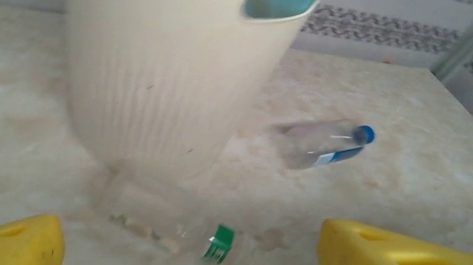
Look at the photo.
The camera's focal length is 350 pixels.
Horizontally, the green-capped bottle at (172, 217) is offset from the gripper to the left.
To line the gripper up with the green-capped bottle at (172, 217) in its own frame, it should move 20 mm left and 210 mm down.
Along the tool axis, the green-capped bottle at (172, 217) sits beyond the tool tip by 226 mm.
